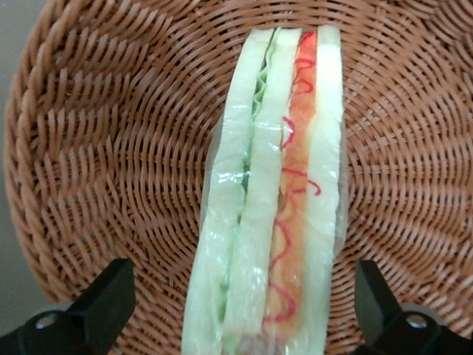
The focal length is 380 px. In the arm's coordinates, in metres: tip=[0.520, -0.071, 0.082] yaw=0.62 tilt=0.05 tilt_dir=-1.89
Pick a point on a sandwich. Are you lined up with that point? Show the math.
Sandwich: at (273, 198)
Spot straight below the gripper: (247, 265)
Gap right in the picture ≈ 0.013 m
Gap up in the picture ≈ 0.037 m
Picture right, in the arm's axes = (cos(yaw), sin(yaw)) = (cos(0.62), sin(0.62)) = (0.814, 0.581)
Picture up, in the arm's axes = (-sin(yaw), cos(yaw)) = (-0.581, 0.814)
Move = gap right × picture right + gap up × picture up = 0.013 × (0.814, 0.581) + 0.037 × (-0.581, 0.814) = (-0.011, 0.038) m
Goal = tip + move = (0.520, -0.071) + (-0.011, 0.038) = (0.509, -0.033) m
Length of the move = √((-0.011)² + 0.038²) = 0.040 m
Lined up (within 0.02 m)? 0.040 ≥ 0.02, so no
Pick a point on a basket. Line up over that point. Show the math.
Basket: at (108, 101)
Spot straight below the gripper: (247, 265)
Gap right in the picture ≈ -0.085 m
Gap up in the picture ≈ 0.067 m
Picture right, in the arm's axes = (cos(yaw), sin(yaw)) = (cos(0.62), sin(0.62)) = (0.814, 0.581)
Picture up, in the arm's axes = (-sin(yaw), cos(yaw)) = (-0.581, 0.814)
Move = gap right × picture right + gap up × picture up = -0.085 × (0.814, 0.581) + 0.067 × (-0.581, 0.814) = (-0.108, 0.005) m
Goal = tip + move = (0.520, -0.071) + (-0.108, 0.005) = (0.412, -0.066) m
Length of the move = √((-0.108)² + 0.005²) = 0.108 m
Already lined up (within 0.02 m)? 0.108 ≥ 0.02, so no
